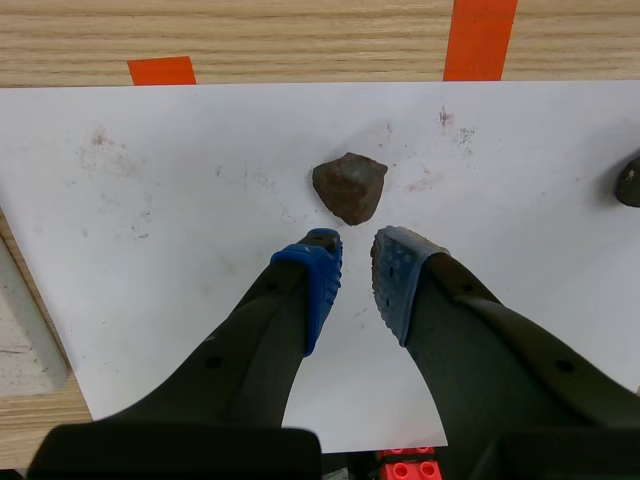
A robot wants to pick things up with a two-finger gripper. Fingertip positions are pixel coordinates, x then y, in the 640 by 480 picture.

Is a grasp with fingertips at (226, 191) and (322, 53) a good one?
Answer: No

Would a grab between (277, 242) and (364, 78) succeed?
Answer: No

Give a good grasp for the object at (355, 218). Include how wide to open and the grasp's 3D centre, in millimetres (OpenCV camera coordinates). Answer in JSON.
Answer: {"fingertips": [[303, 130], [395, 229]], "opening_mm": 52, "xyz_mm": [11, -23, 143]}

